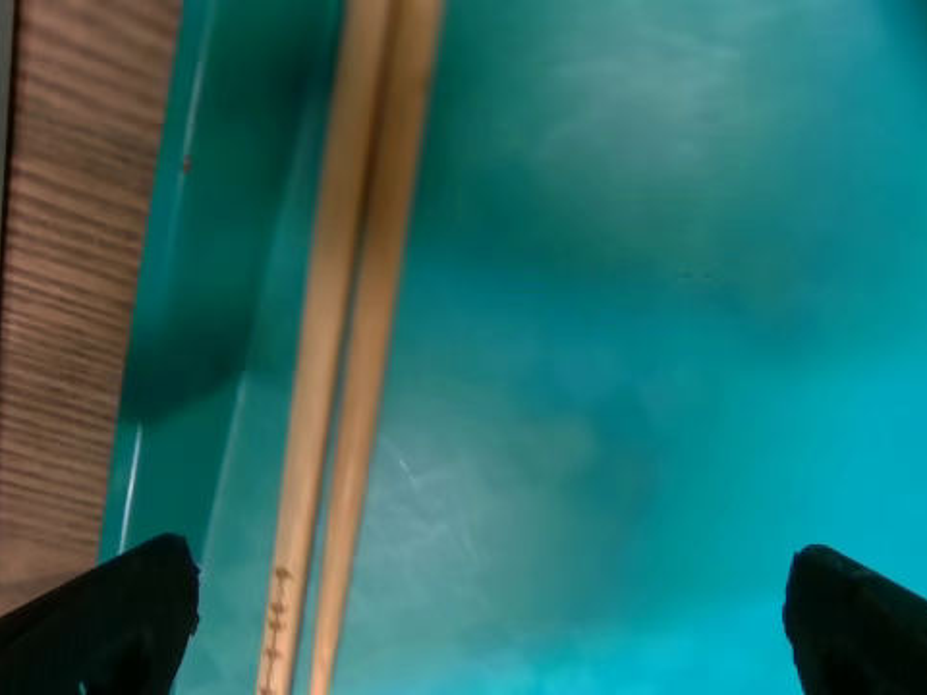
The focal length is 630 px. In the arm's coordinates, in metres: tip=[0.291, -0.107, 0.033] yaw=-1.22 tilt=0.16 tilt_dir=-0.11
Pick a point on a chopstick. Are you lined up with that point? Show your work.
Chopstick: at (348, 483)
Going straight down, the gripper lands at: (476, 449)
Error right in the image ≈ -0.027 m
Error up in the image ≈ -0.008 m
Image right, in the arm's axes = (cos(yaw), sin(yaw)) = (cos(-1.22), sin(-1.22)) = (0.344, -0.939)
Image up, in the arm's axes = (-sin(yaw), cos(yaw)) = (0.939, 0.344)
Move = error right × image right + error up × image up = -0.027 × (0.344, -0.939) + (-0.008) × (0.939, 0.344) = (-0.017, 0.023) m
New position = tip + move = (0.291, -0.107) + (-0.017, 0.023) = (0.274, -0.084) m
Distance to move = √((-0.017)² + 0.023²) = 0.029 m
Lined up (within 0.02 m)? 0.029 ≥ 0.02, so no
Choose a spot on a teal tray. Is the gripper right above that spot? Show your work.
Teal tray: at (756, 192)
Going straight down, the gripper lands at: (476, 449)
Error right in the image ≈ 0.054 m
Error up in the image ≈ 0.054 m
Image right, in the arm's axes = (cos(yaw), sin(yaw)) = (cos(-1.22), sin(-1.22)) = (0.344, -0.939)
Image up, in the arm's axes = (-sin(yaw), cos(yaw)) = (0.939, 0.344)
Move = error right × image right + error up × image up = 0.054 × (0.344, -0.939) + 0.054 × (0.939, 0.344) = (0.069, -0.032) m
New position = tip + move = (0.291, -0.107) + (0.069, -0.032) = (0.360, -0.139) m
Distance to move = √(0.069² + (-0.032)²) = 0.076 m
Lined up (within 0.02 m)? 0.076 ≥ 0.02, so no
